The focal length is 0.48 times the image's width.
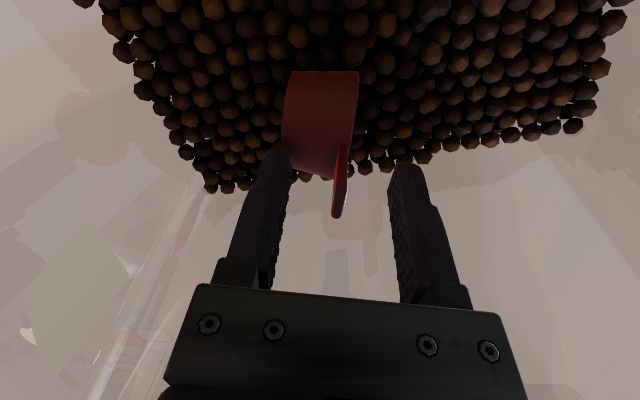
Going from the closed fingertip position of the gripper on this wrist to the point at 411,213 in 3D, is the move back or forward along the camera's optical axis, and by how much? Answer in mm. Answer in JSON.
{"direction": "back", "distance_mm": 25}

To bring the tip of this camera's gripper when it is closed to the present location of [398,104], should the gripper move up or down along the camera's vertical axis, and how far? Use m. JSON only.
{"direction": "up", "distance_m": 0.039}

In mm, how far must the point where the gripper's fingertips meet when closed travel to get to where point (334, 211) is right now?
23

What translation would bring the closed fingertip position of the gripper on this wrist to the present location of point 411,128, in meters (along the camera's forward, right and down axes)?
(0.052, 0.044, -0.029)

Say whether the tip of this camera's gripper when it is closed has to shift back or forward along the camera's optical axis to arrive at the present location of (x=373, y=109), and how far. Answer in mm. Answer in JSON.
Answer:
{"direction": "forward", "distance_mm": 42}

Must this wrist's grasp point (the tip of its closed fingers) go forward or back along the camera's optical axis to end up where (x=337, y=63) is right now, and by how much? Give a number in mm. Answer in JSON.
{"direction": "forward", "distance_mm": 35}

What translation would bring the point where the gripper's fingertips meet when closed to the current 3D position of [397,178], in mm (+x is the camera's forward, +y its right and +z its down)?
(-9, 21, 4)

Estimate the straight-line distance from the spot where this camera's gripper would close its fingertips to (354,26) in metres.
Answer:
0.065

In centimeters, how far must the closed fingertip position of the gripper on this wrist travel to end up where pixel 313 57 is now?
6.6

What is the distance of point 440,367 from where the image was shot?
0.062 meters

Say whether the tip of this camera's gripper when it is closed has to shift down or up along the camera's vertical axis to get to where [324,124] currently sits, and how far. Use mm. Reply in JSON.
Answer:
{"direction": "up", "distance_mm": 18}

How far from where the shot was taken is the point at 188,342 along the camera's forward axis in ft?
0.199

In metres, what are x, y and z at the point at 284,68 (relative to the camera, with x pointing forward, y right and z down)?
(0.161, -0.018, -0.068)

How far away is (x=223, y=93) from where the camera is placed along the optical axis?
0.168 meters

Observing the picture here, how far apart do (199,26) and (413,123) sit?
0.409 ft

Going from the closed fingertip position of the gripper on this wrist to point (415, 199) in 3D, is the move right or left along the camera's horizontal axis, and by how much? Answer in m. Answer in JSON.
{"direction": "right", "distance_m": 0.024}

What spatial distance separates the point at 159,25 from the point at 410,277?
0.510ft

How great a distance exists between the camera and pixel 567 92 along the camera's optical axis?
16.6 centimetres

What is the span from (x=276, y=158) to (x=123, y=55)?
109 mm

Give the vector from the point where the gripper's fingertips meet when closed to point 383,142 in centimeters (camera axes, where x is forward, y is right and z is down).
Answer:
(5.7, 2.9, -2.2)
